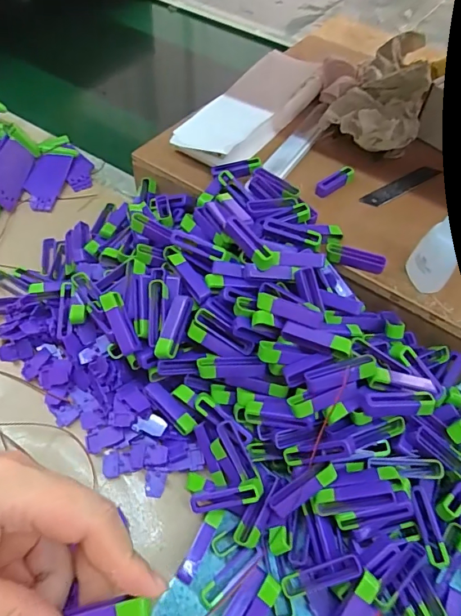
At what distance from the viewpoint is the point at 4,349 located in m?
0.34

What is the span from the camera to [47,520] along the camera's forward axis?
16.8 centimetres

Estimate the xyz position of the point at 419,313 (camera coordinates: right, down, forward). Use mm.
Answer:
(144, 5, 328)

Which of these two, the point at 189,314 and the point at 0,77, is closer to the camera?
the point at 189,314

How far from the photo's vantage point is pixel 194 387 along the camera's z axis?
0.31m

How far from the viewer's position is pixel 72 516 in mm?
170

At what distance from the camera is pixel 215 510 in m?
0.28

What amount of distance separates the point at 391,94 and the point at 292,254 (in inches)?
9.43

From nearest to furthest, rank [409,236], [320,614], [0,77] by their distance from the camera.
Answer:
[320,614], [409,236], [0,77]

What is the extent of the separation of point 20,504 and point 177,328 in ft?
0.51

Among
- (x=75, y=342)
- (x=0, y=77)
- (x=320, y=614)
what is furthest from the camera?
(x=0, y=77)

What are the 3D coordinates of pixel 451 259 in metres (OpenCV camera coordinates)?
(0.158, -0.035, 0.309)

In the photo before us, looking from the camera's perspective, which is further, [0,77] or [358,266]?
[0,77]

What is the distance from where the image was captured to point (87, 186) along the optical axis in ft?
1.53

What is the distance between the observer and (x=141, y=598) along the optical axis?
176 millimetres

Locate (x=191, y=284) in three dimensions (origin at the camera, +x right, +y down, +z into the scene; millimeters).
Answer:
(-28, -17, 314)

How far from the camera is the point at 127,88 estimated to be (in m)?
0.84

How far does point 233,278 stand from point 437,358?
0.16 m

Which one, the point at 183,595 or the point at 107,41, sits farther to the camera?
the point at 107,41

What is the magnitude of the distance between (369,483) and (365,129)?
313 mm

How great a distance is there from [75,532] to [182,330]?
0.504ft

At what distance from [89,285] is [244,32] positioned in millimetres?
615

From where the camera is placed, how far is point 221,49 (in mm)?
743
